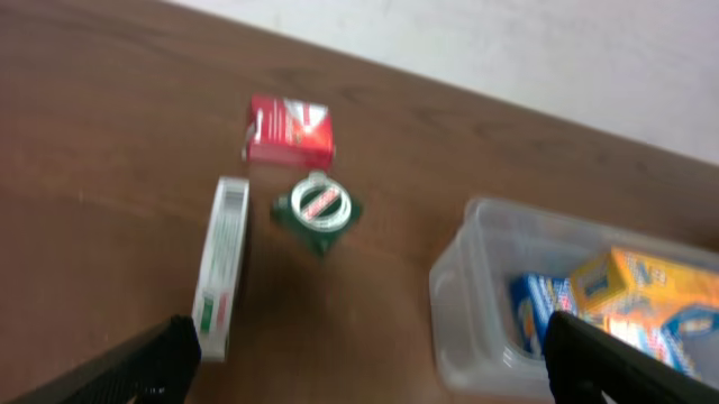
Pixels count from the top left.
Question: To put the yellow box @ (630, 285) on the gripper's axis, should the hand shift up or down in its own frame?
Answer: Down.

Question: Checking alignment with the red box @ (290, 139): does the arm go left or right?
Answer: Left.

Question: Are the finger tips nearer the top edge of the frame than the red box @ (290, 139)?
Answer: No.

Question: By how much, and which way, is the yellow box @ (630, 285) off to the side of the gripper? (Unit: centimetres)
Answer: 22.6 cm right.

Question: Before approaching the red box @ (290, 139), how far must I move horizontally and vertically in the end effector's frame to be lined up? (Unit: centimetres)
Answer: 7.3 cm left and 3.2 cm down.

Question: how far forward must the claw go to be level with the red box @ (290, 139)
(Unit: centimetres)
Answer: Approx. 28.7 cm.

